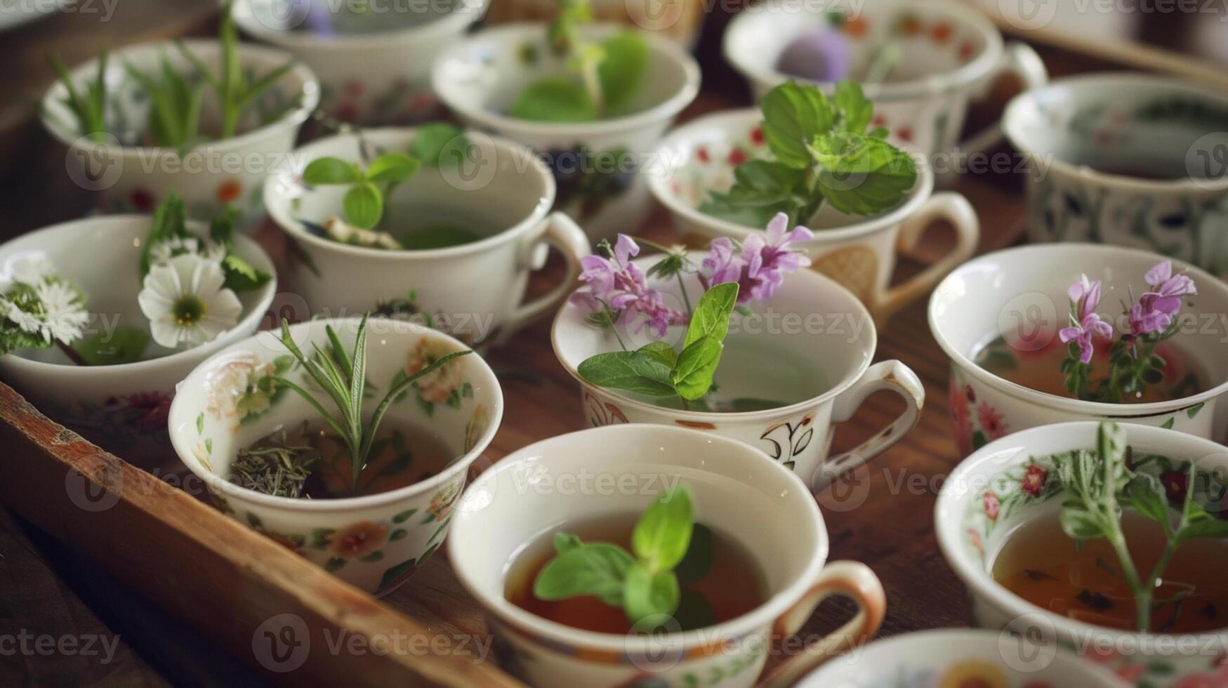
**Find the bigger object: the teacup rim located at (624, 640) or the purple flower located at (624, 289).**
The teacup rim.

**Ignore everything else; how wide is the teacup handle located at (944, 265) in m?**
0.02 m.

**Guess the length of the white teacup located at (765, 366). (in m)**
0.11 m.

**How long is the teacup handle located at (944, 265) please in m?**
0.05 m.

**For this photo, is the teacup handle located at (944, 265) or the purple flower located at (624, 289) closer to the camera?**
The purple flower.

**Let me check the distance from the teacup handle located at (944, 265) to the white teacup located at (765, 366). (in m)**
0.09 m.

